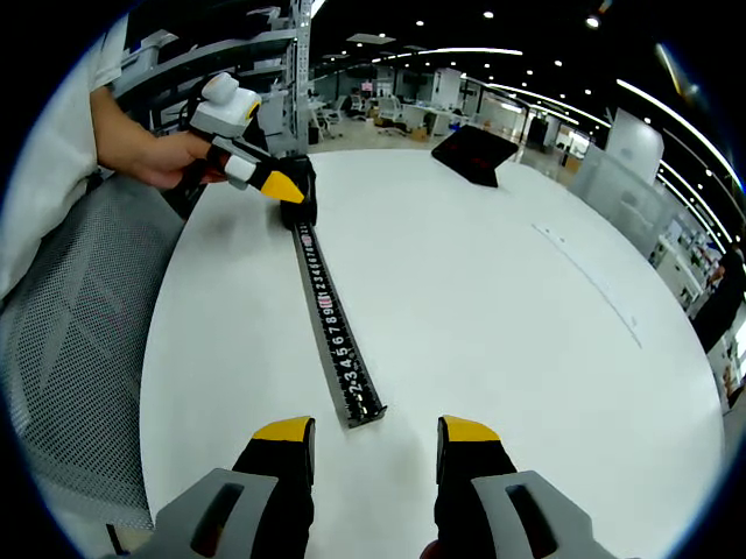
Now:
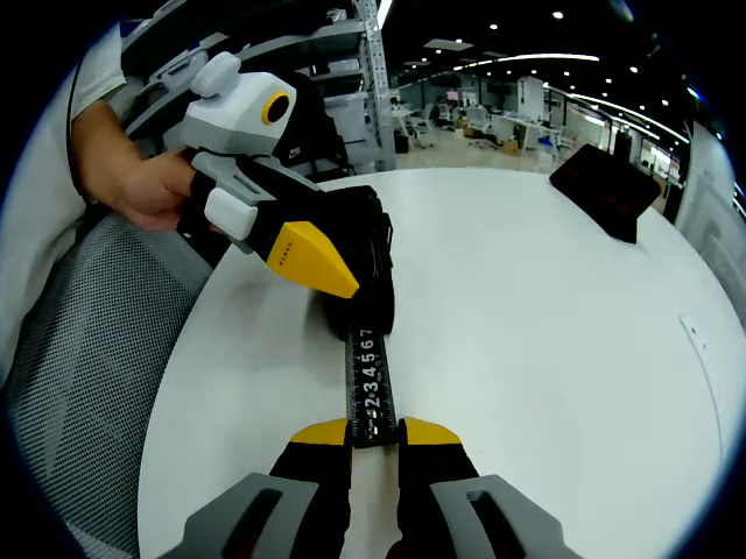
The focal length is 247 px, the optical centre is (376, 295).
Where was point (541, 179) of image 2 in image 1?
[425, 154]
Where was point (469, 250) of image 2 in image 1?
[361, 192]
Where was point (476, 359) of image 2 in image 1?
[365, 232]
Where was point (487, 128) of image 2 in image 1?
[398, 117]
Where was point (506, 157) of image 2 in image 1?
[413, 143]
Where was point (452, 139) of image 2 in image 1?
[362, 128]
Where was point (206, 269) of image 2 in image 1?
[181, 222]
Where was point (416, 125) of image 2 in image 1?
[327, 116]
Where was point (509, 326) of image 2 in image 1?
[384, 220]
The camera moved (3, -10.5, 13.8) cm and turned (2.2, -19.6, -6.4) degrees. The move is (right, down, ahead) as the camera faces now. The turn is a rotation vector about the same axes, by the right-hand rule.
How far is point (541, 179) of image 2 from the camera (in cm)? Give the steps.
Match in image 1: (425, 154)
Lens distortion: too large to triangulate
Estimated depth ≈ 39.4 cm
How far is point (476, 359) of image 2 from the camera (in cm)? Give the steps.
Match in image 1: (365, 232)
Lens distortion: too large to triangulate
Estimated depth ≈ 15.1 cm
